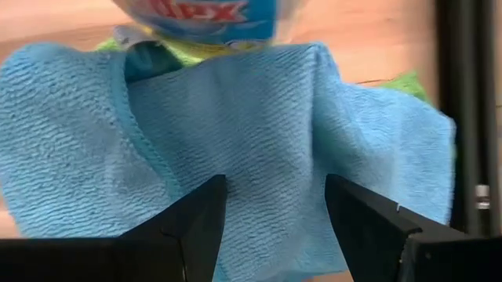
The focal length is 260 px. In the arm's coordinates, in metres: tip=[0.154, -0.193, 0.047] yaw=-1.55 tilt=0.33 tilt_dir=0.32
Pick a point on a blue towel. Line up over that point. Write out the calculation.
Blue towel: pixel (259, 133)
Spot straight below the gripper: (280, 184)
Error right in the image ≈ -0.008 m
Error up in the image ≈ 0.021 m
Image right, in the arm's axes = (cos(yaw), sin(yaw)) = (cos(-1.55), sin(-1.55)) = (0.021, -1.000)
Image up, in the arm's axes = (-sin(yaw), cos(yaw)) = (1.000, 0.021)
Move = error right · image right + error up · image up = -0.008 · (0.021, -1.000) + 0.021 · (1.000, 0.021) = (0.021, 0.008) m
New position = tip + move = (0.154, -0.193) + (0.021, 0.008) = (0.175, -0.185) m
Length of the move = √(0.021² + 0.008²) = 0.022 m
Lined up before the move (within 0.02 m)? 0.022 ≥ 0.02, so no
